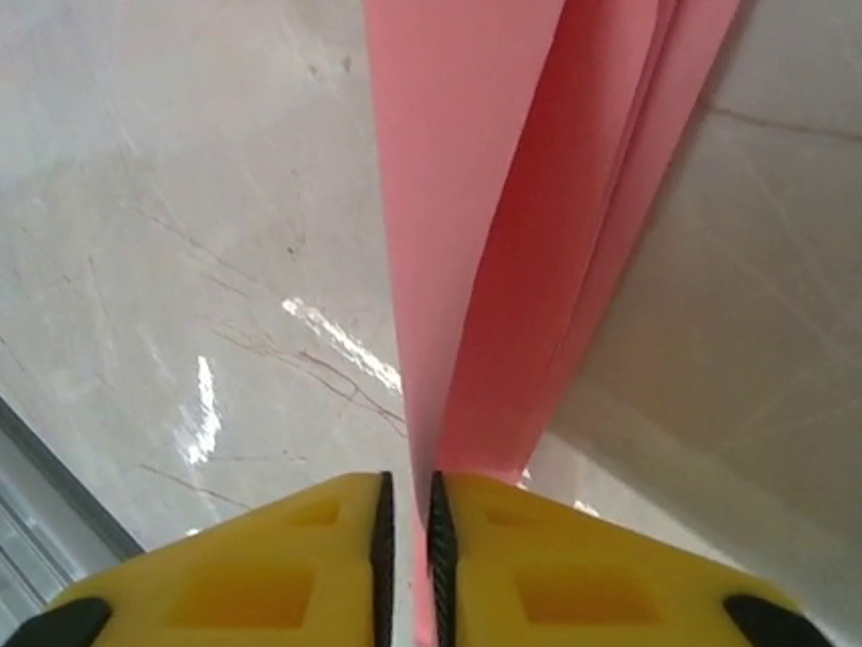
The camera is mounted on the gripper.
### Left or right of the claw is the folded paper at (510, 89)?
Going by the photo, right.

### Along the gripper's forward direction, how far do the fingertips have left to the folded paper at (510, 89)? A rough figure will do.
21 millimeters more.

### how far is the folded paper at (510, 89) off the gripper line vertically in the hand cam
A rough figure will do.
Just 45 millimeters up.

